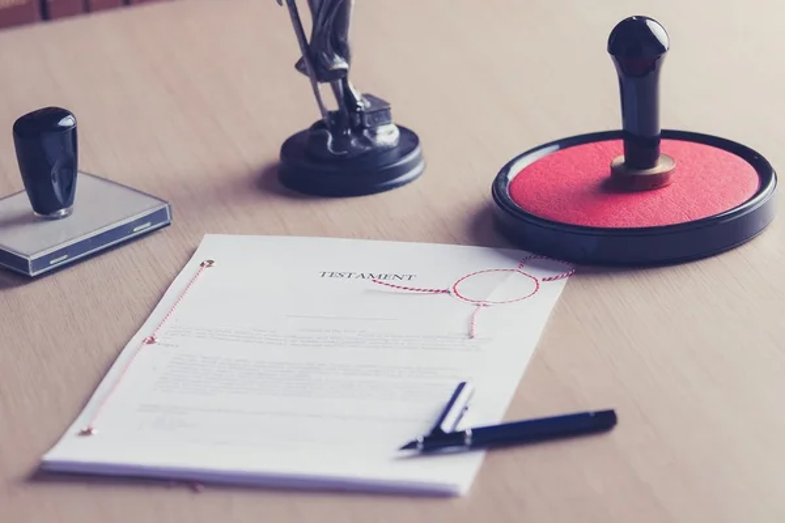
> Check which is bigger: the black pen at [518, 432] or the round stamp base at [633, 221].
round stamp base
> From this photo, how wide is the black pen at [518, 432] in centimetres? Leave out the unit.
1.0
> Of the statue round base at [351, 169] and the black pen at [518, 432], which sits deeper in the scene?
statue round base
